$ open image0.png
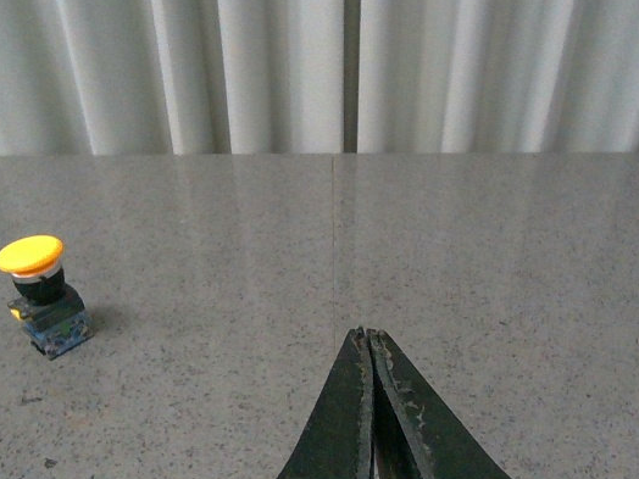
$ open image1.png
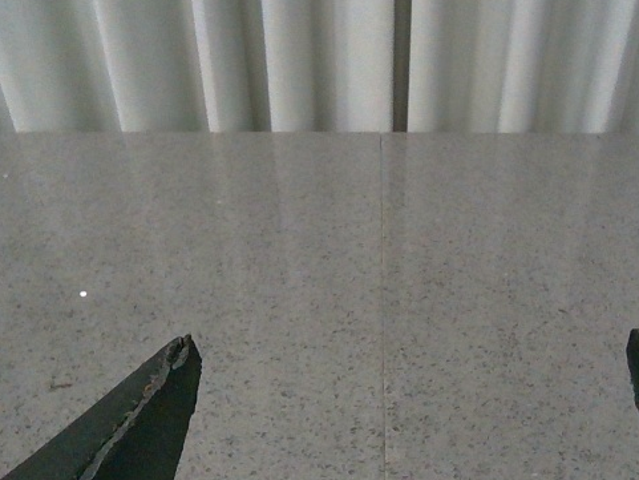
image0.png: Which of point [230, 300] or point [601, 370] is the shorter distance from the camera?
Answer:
point [601, 370]
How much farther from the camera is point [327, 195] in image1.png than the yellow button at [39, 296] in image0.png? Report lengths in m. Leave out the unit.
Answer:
0.218
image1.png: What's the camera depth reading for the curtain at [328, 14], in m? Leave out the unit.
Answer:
0.646
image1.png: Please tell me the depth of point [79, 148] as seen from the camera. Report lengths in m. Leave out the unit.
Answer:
0.646
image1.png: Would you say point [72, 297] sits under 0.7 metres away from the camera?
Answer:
Yes.
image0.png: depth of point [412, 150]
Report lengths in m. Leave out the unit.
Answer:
0.711
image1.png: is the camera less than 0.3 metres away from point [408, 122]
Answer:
No.
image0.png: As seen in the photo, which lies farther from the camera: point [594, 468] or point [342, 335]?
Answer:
point [342, 335]
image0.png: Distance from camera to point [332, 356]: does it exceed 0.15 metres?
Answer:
Yes.
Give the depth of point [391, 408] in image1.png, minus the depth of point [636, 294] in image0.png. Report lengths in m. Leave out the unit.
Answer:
-0.108
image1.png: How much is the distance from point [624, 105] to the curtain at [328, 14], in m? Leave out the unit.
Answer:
0.402
